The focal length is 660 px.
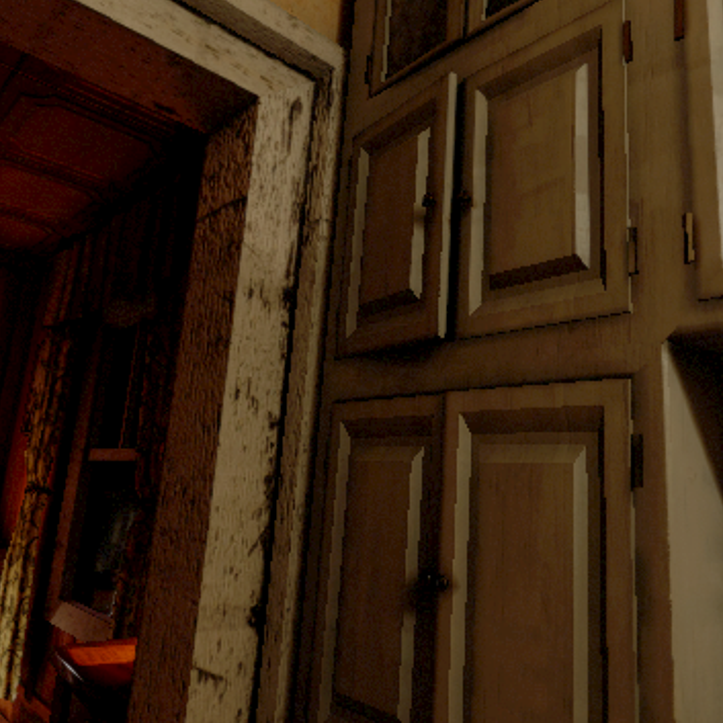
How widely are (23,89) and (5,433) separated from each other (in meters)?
2.85

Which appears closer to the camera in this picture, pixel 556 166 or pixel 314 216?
pixel 556 166

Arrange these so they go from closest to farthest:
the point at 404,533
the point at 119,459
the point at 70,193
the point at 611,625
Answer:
the point at 611,625 < the point at 404,533 < the point at 119,459 < the point at 70,193

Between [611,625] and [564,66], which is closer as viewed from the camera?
[611,625]

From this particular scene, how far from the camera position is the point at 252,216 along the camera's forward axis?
131 centimetres

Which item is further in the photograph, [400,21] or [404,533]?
[400,21]

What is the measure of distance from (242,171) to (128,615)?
1.90 m

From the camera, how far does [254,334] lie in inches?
50.6

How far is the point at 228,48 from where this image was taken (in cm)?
131

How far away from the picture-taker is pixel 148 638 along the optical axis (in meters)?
1.27

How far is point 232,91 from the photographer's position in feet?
4.39

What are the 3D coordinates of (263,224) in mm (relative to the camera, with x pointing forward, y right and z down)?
(1322, -197, -279)

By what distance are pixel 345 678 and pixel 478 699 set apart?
0.94 ft

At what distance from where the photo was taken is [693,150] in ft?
2.62

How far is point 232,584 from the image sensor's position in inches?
47.3

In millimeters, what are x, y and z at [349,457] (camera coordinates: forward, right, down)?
(1207, -21, 174)

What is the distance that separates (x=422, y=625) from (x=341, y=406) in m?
0.41

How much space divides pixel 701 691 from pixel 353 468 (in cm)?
61

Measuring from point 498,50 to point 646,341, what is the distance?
596mm

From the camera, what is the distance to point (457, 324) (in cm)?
105

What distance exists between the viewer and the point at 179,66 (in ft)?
4.17

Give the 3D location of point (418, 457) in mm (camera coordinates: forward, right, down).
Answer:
(1069, 95, 155)

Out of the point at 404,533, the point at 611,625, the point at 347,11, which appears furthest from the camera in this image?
the point at 347,11
